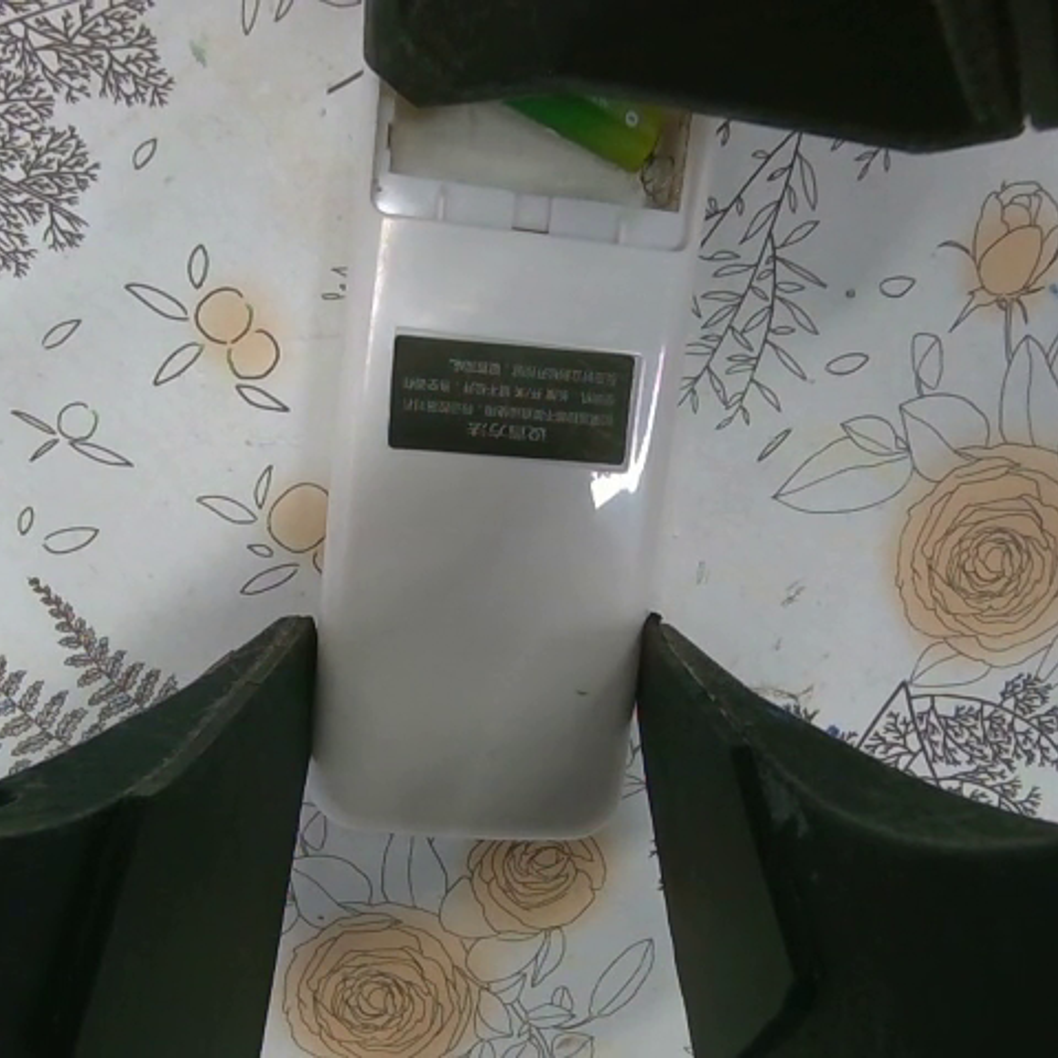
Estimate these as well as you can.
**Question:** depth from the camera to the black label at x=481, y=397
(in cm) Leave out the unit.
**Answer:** 13.0

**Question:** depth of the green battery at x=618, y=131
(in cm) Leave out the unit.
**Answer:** 12.3

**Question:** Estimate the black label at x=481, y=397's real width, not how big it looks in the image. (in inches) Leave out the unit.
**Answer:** 0.6

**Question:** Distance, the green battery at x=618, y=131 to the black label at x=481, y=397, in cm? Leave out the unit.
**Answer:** 4.3

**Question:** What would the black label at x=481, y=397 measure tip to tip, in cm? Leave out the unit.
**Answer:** 3.6

